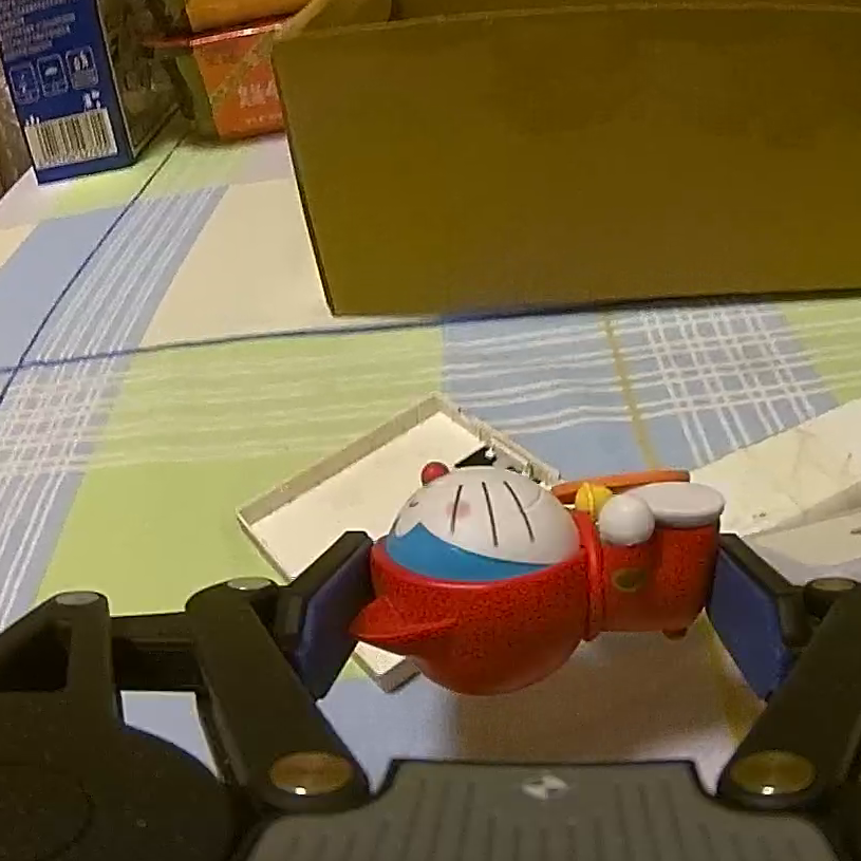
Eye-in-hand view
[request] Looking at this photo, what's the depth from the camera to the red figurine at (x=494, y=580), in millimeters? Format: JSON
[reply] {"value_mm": 127}
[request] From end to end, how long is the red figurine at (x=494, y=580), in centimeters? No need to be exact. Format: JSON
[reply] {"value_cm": 6}
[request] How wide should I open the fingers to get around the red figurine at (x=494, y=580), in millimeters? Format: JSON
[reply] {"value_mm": 36}
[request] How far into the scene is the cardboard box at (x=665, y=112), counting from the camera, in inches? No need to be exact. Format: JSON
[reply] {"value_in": 11}
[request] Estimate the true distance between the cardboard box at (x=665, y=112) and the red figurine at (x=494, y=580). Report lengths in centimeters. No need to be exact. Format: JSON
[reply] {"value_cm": 21}
